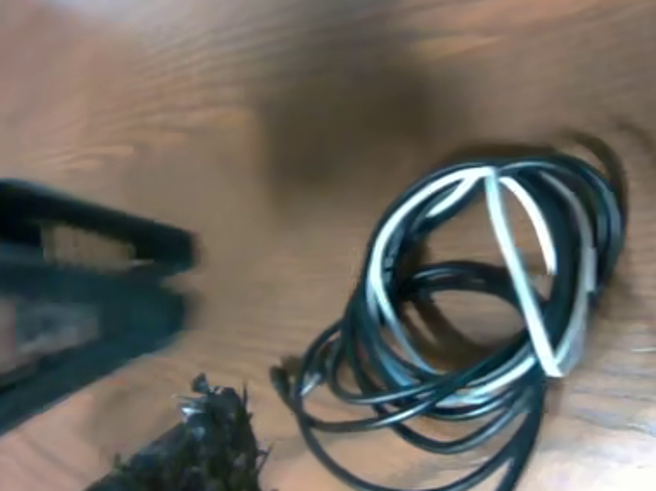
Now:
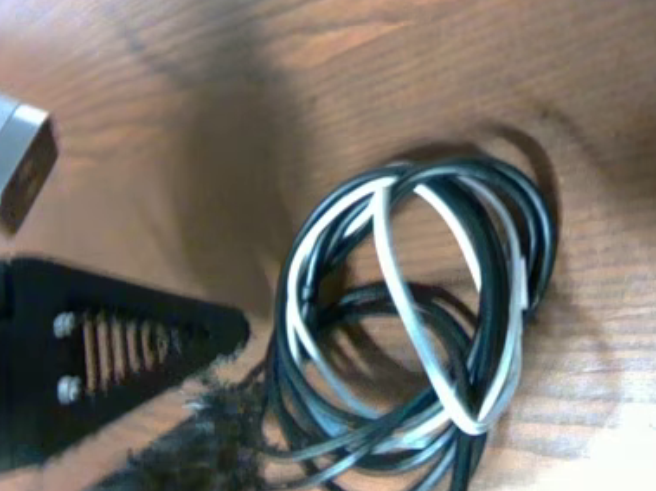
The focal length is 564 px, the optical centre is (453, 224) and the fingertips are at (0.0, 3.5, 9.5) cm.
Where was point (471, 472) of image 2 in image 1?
[541, 417]
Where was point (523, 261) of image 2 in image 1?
[593, 250]
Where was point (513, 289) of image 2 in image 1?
[582, 273]
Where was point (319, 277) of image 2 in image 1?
[401, 251]
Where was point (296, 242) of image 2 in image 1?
[384, 218]
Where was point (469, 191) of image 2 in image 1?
[551, 184]
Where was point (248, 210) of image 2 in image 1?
[335, 189]
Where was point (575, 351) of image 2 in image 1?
[631, 334]
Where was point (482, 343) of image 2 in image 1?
[551, 315]
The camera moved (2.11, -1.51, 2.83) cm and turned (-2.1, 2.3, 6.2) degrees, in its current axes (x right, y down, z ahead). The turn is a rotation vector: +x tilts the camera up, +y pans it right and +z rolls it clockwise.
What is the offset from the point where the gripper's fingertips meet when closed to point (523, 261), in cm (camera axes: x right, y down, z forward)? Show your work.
In image 1: (593, 250)
Lens distortion: small
With the camera's turn undone = (593, 250) rotated by (2.1, -2.3, -6.2) degrees = (570, 215)
Parallax in x = 570 − 523 = 47 px
Pixels from centre = 570 − 453 = 117 px
Depth = (focal length × move right − pixels from centre × move ahead) ÷ parallax = (564 × 2.11 − 117 × 2.83) ÷ 47 = (1190.04 − 331.11) ÷ 47 = 858.93 ÷ 47 = 18.3 cm
Right of the camera = (x − centre x) × depth ÷ focal length = (523 − 453) × 18.3 ÷ 564 = 2.3 cm
Down from the camera = (y − centre y) × depth ÷ focal length = (261 − 224) × 18.3 ÷ 564 = 1.2 cm
Offset = (right, down, depth) − fingertips = (2.3, 1.2, 18.3) − (0.0, 3.5, 9.5) = (2.3, -2.3, 8.8) cm
Would closing now pinch that exact spot? no
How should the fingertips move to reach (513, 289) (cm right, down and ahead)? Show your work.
In image 1: (582, 273)
Lens distortion: small
With the camera's turn undone = (582, 273) rotated by (2.1, -2.3, -6.2) degrees = (562, 239)
Parallax in y = 239 − 289 = -50 px
Pixels from centre = 239 − 224 = 15 px
Depth = (focal length × move down − pixels from centre × move ahead) ÷ parallax = (564 × (-1.51) − 15 × 2.83) ÷ (-50) = (-851.64 − 42.45) ÷ (-50) = -894.09 ÷ (-50) = 17.9 cm
Right of the camera = (x − centre x) × depth ÷ focal length = (513 − 453) × 17.9 ÷ 564 = 1.9 cm
Down from the camera = (y − centre y) × depth ÷ focal length = (289 − 224) × 17.9 ÷ 564 = 2.1 cm
Offset = (right, down, depth) − fingertips = (1.9, 2.1, 17.9) − (0.0, 3.5, 9.5) = (1.9, -1.4, 8.4) cm
Would closing now pinch that exact spot? no
